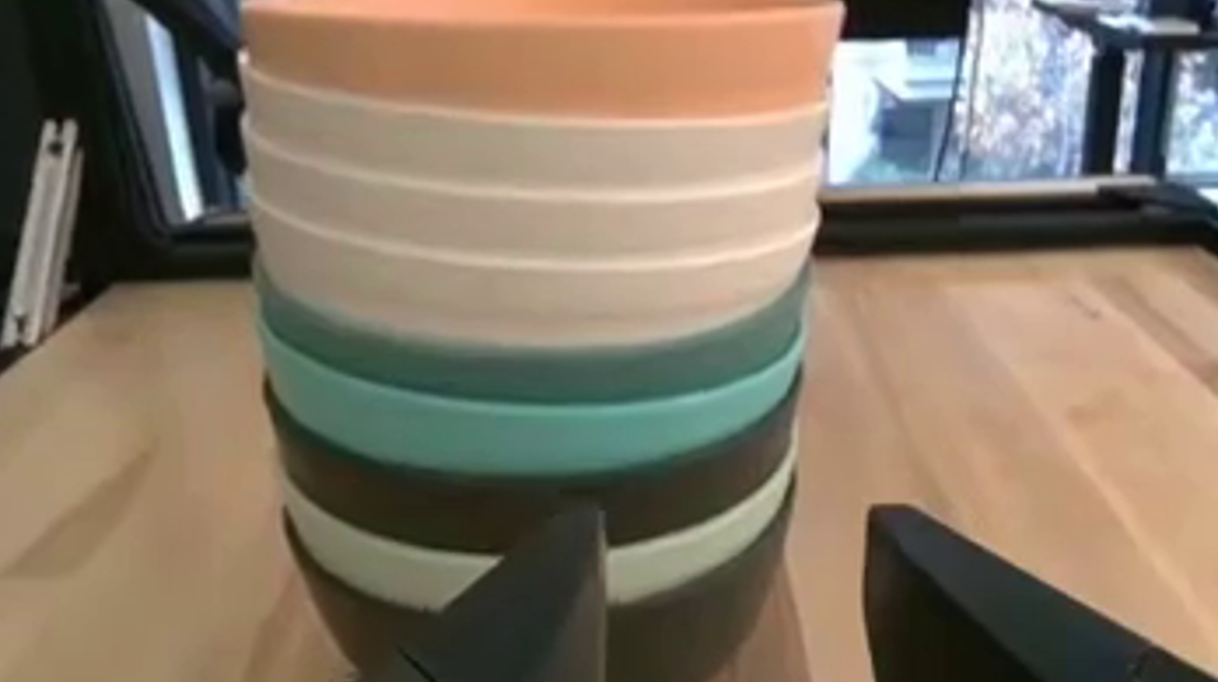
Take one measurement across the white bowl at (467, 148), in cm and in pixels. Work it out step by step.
Real span ≈ 13.0 cm
Edges: (247, 119), (820, 154)
Span in the image = √((820 - 247)² + (154 - 119)²) = 574 px
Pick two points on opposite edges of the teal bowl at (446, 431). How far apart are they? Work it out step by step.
Real span ≈ 11.9 cm
Edges: (280, 399), (770, 405)
Span in the image = √((770 - 280)² + (405 - 399)²) = 490 px
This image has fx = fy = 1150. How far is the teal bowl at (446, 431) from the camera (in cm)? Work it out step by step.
Distance = focal length × real span / span in the image = 1150 × 11.9 / 490 = 27.9 cm
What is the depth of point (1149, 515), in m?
0.454
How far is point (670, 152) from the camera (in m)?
0.237
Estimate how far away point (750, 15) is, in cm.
23.5
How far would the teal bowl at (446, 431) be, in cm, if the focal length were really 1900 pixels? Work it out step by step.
Distance = focal length × real span / span in the image = 1900 × 11.9 / 490 = 46.1 cm
